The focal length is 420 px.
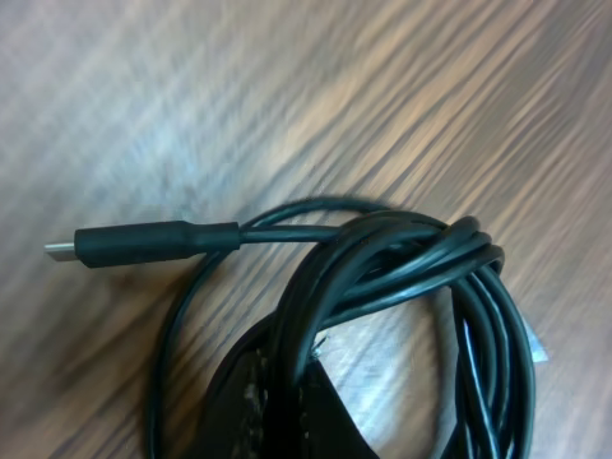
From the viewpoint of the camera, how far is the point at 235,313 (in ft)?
0.442

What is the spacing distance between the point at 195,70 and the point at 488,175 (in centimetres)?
11.7

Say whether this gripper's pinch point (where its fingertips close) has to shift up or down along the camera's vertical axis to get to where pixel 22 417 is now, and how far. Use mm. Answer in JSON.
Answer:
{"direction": "down", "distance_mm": 21}

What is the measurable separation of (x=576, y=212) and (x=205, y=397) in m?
0.165

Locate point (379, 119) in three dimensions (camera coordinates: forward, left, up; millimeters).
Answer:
(153, -27, 40)

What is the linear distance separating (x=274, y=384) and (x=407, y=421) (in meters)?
0.087

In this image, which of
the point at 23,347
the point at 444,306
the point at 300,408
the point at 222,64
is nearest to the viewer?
the point at 300,408

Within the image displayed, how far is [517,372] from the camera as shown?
139 mm

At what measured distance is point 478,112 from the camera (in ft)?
0.543

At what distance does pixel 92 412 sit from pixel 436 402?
0.118 metres

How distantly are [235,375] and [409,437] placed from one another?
10.0 centimetres

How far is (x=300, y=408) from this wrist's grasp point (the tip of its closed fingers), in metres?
0.025

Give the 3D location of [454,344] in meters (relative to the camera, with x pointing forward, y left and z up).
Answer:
(0.158, -0.056, -0.044)

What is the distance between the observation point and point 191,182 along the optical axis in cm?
13.2

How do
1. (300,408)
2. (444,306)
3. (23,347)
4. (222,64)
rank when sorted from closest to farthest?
1. (300,408)
2. (23,347)
3. (222,64)
4. (444,306)

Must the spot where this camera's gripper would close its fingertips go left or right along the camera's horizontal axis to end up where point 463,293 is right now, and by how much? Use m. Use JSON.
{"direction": "right", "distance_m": 0.055}

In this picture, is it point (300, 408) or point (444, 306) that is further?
point (444, 306)

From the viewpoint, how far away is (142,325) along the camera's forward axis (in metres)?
0.126

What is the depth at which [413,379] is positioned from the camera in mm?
153

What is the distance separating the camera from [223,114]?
0.136 metres

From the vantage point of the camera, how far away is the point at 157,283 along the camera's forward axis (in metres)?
0.128

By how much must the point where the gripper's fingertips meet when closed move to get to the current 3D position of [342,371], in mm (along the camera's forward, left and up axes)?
(50, -17, -16)

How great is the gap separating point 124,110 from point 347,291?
0.288 ft

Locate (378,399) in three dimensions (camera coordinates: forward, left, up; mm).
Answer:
(148, -26, -61)

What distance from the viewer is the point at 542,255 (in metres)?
0.172

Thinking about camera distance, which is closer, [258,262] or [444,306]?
[258,262]
